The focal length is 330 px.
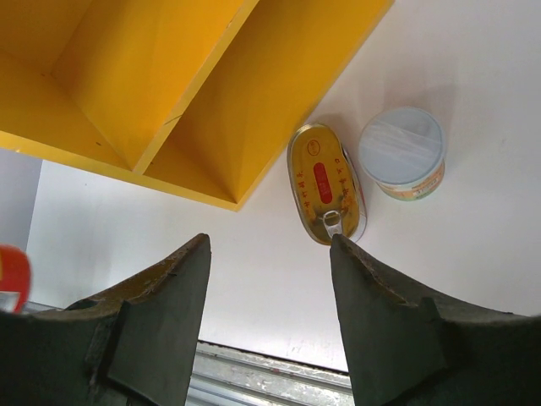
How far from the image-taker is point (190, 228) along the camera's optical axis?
505 mm

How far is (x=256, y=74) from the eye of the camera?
48.8cm

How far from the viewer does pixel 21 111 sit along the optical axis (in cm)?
26.3

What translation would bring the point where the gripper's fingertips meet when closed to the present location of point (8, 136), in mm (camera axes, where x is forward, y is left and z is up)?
(68, 175, 61)

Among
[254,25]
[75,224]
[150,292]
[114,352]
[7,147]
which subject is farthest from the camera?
[75,224]

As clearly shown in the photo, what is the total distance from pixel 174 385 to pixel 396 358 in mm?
62

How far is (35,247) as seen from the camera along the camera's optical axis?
2.282ft

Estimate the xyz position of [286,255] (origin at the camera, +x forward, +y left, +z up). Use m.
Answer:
(0.425, -0.018, -0.067)

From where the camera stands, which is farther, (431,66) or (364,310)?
(431,66)

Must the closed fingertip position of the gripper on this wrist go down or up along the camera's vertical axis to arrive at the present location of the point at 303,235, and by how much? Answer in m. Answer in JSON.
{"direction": "down", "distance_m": 0.024}

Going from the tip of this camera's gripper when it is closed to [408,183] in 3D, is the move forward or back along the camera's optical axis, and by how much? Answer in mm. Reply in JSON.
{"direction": "forward", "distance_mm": 141}

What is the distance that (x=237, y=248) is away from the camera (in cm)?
46.1

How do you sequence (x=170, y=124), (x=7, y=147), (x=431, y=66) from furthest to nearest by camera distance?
1. (x=431, y=66)
2. (x=170, y=124)
3. (x=7, y=147)

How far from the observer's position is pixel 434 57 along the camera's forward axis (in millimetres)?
381

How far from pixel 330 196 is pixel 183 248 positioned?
268 mm

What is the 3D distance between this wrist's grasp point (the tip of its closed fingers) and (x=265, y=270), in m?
0.295

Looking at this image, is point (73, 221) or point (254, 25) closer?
point (254, 25)

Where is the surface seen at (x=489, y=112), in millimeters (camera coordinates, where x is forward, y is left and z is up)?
(345, -228, 96)

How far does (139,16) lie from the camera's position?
34.6 cm

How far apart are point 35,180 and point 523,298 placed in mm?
950

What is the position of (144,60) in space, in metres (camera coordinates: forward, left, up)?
(0.326, 0.128, 0.142)

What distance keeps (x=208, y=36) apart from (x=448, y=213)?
0.965ft

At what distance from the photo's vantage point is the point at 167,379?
8.7 centimetres

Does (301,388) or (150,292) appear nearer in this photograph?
(150,292)

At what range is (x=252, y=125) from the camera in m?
0.474

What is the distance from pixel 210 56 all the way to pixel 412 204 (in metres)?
0.258

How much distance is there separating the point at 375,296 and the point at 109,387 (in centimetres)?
6.3
